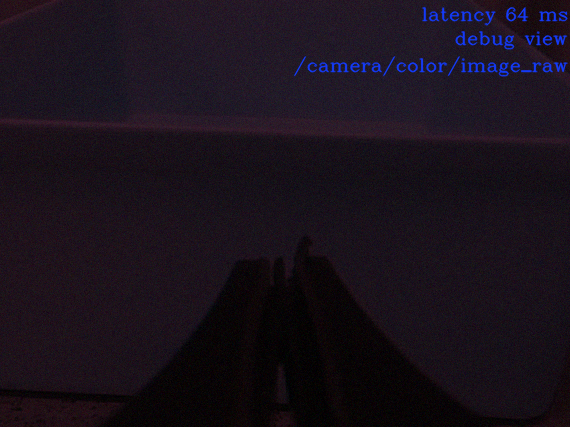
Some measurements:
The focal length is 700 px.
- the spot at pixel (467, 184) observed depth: 0.19 meters
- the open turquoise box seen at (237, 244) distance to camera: 0.21 meters
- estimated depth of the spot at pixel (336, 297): 0.10 meters
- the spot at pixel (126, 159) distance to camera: 0.20 meters
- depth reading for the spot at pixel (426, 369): 0.23 meters
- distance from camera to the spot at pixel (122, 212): 0.20 meters
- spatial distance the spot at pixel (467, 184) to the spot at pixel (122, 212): 0.10 meters
